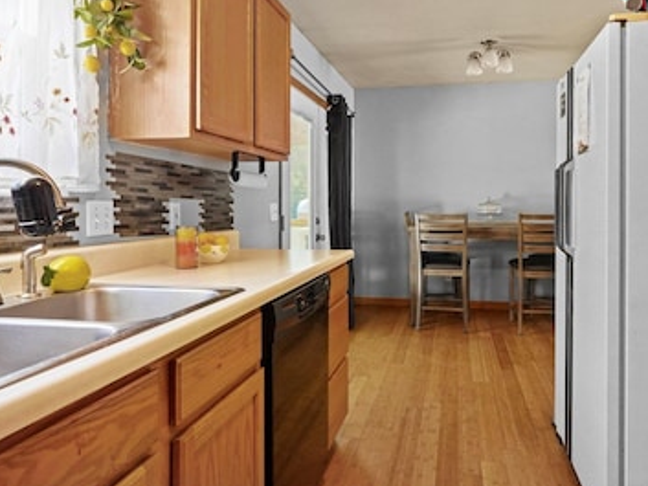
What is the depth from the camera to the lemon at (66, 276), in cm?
123.3
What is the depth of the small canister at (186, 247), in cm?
172.8
